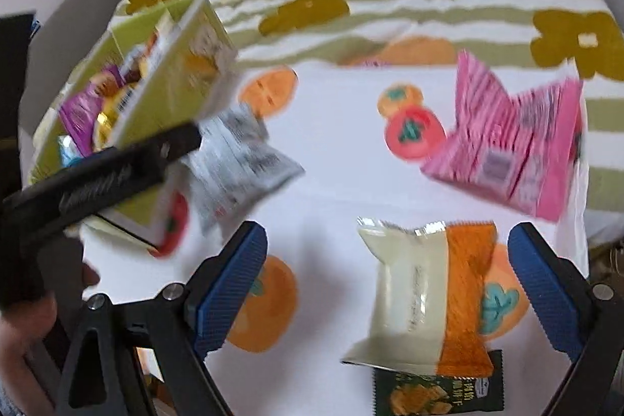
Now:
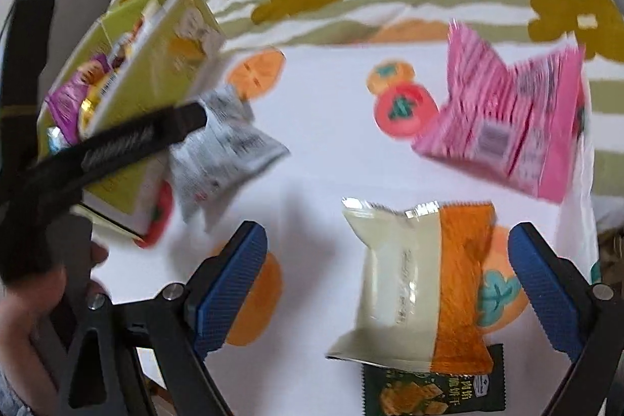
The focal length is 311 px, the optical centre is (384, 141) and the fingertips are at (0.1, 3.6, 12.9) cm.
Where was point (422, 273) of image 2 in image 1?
[431, 286]
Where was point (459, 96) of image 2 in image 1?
[466, 124]
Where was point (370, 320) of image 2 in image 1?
[384, 328]
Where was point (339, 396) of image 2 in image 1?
[351, 397]
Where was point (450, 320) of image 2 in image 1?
[456, 328]
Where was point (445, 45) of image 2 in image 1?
[452, 71]
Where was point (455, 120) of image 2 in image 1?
[462, 147]
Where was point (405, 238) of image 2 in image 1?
[415, 255]
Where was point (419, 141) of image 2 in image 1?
[428, 163]
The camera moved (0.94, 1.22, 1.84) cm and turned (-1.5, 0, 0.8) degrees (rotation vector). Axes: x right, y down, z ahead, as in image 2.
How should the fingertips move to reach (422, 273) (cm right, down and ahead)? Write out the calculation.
In image 1: (431, 286)
Lens distortion: too large to triangulate
Depth: about 16.0 cm
Right of the camera: about 2.1 cm
Down from the camera: about 7.3 cm
From the fingertips = (right, down, depth) - fingertips = (2.1, 7.3, 16.0) - (0.1, 3.6, 12.9) = (2.0, 3.7, 3.1) cm
Is that point where the fingertips would close? no
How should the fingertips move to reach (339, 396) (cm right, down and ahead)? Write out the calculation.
In image 1: (351, 397)
Lens distortion: too large to triangulate
Depth: about 16.2 cm
Right of the camera: about -3.2 cm
Down from the camera: about 17.9 cm
From the fingertips = (right, down, depth) - fingertips = (-3.2, 17.9, 16.2) - (0.1, 3.6, 12.9) = (-3.3, 14.3, 3.3) cm
Is that point where the fingertips would close? no
